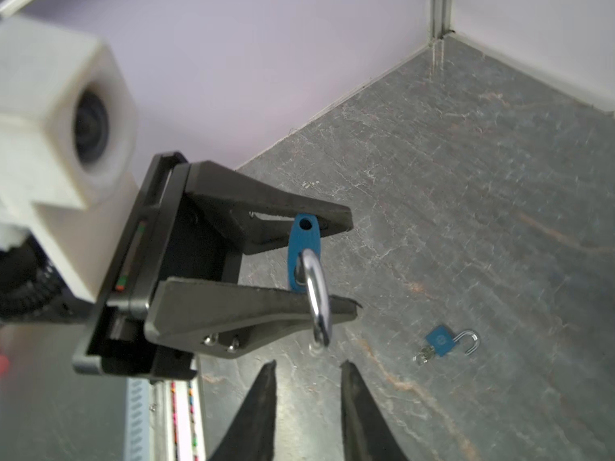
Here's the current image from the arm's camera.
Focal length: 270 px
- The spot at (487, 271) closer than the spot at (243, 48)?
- yes
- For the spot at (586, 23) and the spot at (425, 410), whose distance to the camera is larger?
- The spot at (586, 23) lies farther out.
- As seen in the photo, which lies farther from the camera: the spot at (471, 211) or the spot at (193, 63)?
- The spot at (193, 63) is the more distant one.
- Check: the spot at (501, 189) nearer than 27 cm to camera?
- no
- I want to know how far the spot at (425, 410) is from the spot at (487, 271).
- Approximately 17.6 cm.
